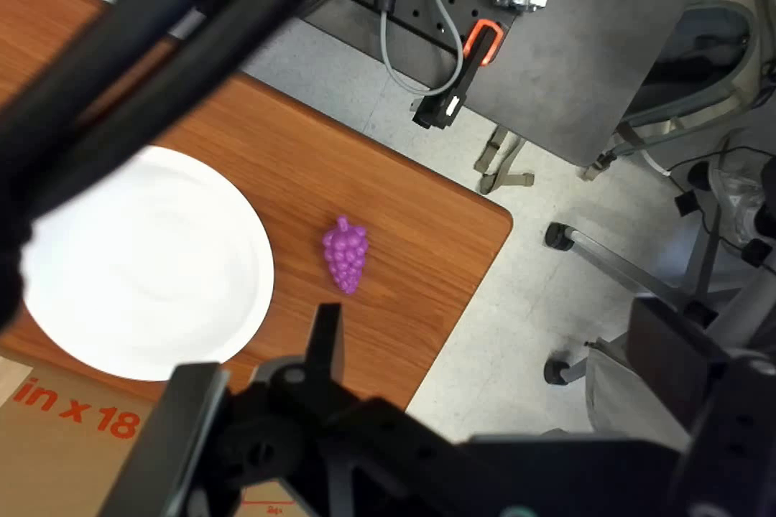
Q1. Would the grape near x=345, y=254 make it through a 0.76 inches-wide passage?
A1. no

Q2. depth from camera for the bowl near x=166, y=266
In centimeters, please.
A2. about 50.9 centimeters

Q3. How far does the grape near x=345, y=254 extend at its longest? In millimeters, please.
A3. about 65 millimeters

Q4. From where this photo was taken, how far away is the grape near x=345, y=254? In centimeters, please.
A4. about 49.9 centimeters

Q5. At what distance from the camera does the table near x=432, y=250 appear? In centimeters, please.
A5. about 54.2 centimeters

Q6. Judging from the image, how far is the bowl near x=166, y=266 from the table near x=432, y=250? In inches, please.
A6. about 10.3 inches

